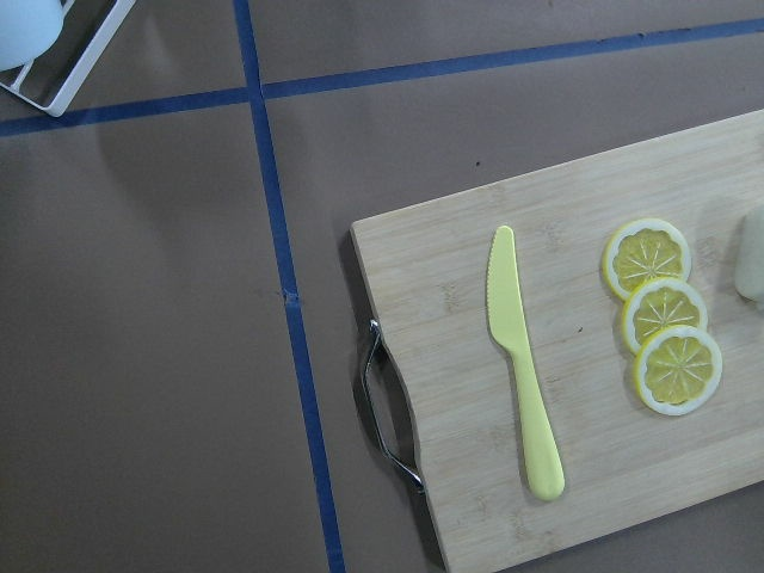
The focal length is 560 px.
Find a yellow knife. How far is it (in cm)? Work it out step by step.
Pixel: (505, 303)
Edges: (493, 239), (547, 500)
Span in pixels = sqrt((547 - 493)^2 + (500 - 239)^2) = 267 px
Physical span: about 17.1 cm
Distance from the camera = focal length * physical span / span in pixels = 560 * 17.1 / 267 = 35.9 cm
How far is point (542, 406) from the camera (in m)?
0.355
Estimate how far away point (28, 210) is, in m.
0.345
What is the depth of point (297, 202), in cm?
36.1
